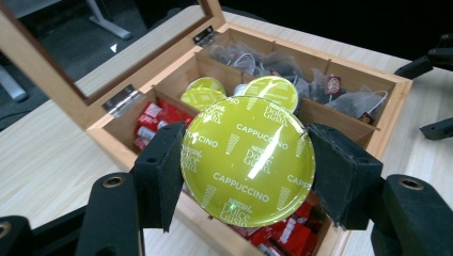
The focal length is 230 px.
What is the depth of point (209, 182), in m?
0.076
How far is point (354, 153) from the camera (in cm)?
7.1
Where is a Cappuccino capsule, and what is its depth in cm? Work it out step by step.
Pixel: (246, 160)
Edges: (181, 162), (314, 162)
Apparent size = 314 - 181 = 133 px
Actual size ≈ 4.5 cm
Depth = focal length * actual size / apparent size = 230 * 4.5 / 133 = 7.8 cm
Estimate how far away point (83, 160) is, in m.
0.287
